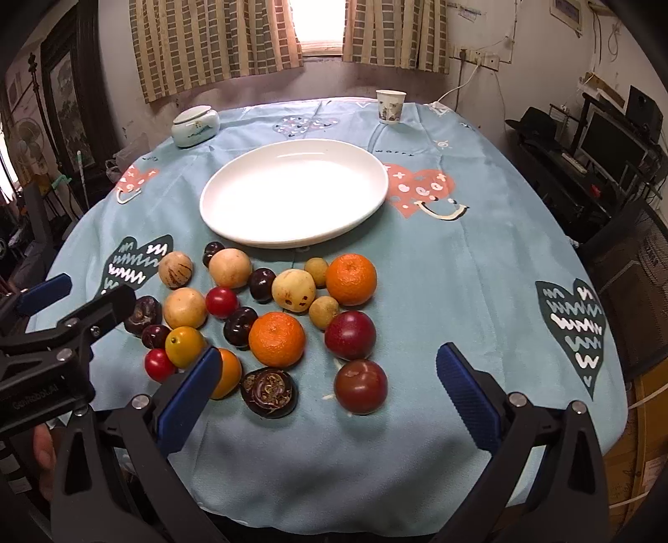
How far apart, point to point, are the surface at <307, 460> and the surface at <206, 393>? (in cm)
11.1
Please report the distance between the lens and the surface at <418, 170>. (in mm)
383
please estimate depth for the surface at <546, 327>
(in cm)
19.6
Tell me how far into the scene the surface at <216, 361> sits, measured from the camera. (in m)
0.102
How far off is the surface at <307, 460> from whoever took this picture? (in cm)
14.9
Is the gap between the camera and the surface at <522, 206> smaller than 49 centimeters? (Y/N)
Y
